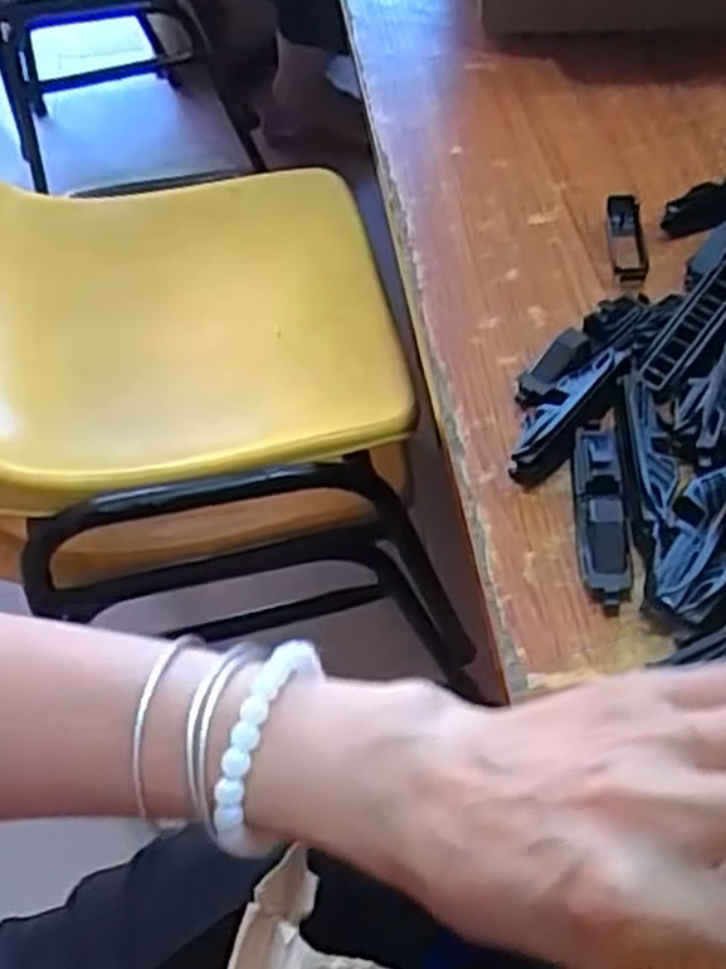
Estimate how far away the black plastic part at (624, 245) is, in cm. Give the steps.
Endpoints: (617, 194), (633, 284)
Physical size ≈ 4.5 cm
Size in the image = √((633 − 617)² + (284 − 194)²) = 91 px
Focal length ≈ 930 px
Depth = focal length × physical size / size in the image = 930 × 4.5 / 91 = 46.0 cm
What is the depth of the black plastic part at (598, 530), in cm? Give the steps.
Endpoints: (593, 424), (609, 613)
Physical size ≈ 7.2 cm
Size in the image = √((609 − 593)² + (613 − 424)²) = 190 px
Depth = focal length × physical size / size in the image = 930 × 7.2 / 190 = 35.2 cm
